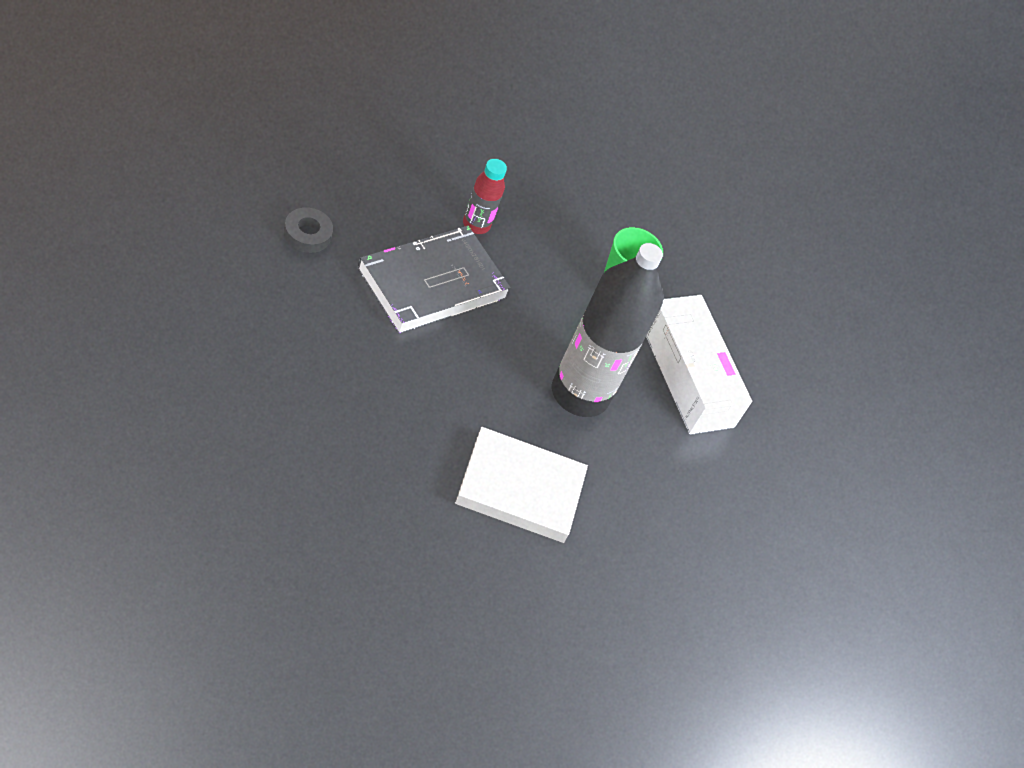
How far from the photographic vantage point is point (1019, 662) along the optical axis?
204.1 cm

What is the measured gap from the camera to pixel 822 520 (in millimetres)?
2097

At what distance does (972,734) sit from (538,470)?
0.667 metres

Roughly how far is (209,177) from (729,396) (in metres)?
0.818

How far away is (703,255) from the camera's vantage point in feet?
7.671

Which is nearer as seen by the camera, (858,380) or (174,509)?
(174,509)

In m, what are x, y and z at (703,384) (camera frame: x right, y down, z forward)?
(0.269, 0.001, 2.095)

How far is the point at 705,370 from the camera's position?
83.10 inches

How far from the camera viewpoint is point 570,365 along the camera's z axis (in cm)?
203.9

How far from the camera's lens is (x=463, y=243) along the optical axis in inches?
86.35

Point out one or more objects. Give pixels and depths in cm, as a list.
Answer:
- bottle [485,197]: 218.1 cm

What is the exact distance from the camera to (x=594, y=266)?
226.7 cm

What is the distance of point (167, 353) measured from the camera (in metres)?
1.984

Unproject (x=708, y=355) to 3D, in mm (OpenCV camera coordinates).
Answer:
(281, -41, 2128)

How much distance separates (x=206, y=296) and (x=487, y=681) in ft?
2.176

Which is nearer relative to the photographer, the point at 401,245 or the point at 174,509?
the point at 174,509

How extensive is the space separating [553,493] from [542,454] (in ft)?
0.201

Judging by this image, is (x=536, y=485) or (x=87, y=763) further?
(x=536, y=485)
